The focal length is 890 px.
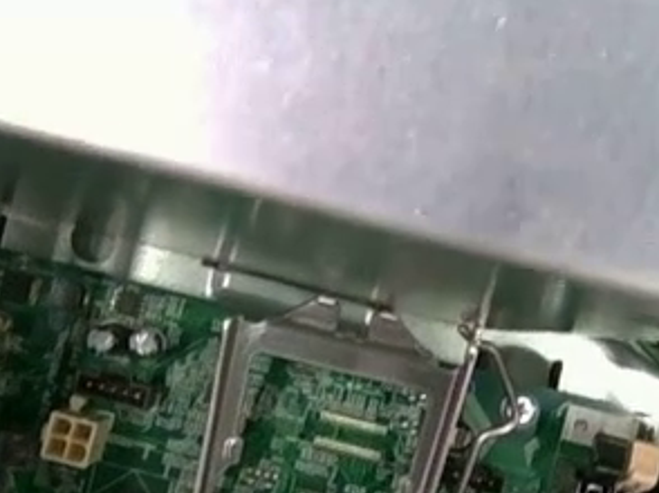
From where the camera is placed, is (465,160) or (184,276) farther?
(184,276)

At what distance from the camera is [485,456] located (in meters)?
0.194

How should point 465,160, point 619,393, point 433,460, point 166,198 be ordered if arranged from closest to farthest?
1. point 465,160
2. point 166,198
3. point 433,460
4. point 619,393

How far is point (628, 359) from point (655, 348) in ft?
0.052

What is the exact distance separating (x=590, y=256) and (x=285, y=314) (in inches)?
5.38

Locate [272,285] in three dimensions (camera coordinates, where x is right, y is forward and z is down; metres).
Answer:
(-0.013, 0.199, 0.009)

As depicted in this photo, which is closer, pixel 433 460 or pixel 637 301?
pixel 637 301

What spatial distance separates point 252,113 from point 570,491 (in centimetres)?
15.9

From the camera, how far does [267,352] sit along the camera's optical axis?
18.7 cm

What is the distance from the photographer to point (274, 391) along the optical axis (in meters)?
0.195

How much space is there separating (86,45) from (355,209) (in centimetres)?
1.9

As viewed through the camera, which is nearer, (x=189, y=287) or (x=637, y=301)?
(x=637, y=301)

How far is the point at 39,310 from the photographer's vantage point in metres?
0.196

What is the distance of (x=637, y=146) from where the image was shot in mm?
55

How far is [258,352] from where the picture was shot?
189mm

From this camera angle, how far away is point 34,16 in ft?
0.182

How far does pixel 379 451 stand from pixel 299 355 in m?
0.029

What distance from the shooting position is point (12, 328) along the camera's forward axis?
0.643 feet

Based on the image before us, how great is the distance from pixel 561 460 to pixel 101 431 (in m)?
0.101

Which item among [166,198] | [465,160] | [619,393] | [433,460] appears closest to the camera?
[465,160]

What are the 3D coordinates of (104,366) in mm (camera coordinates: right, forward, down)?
(-49, 194, 26)

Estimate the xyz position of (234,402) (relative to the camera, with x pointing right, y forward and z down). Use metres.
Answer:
(-0.021, 0.191, 0.034)

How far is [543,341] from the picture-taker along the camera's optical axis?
203 mm
